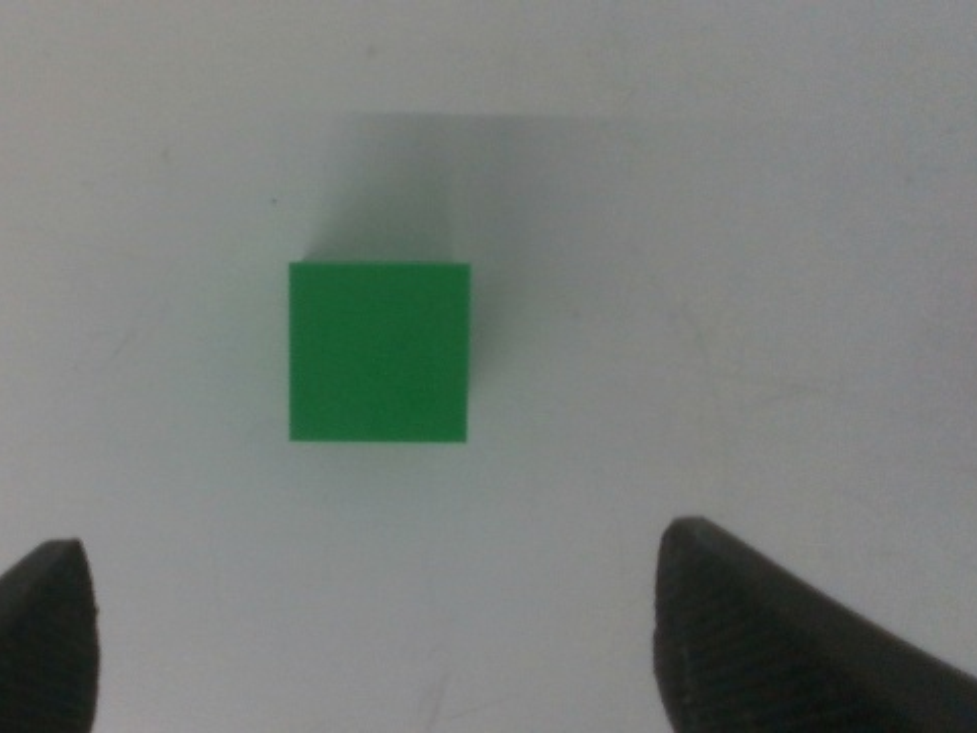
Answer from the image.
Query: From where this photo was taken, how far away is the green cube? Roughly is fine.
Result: Roughly 244 millimetres from the viewpoint.
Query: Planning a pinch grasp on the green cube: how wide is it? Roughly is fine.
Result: Looks like 48 millimetres.
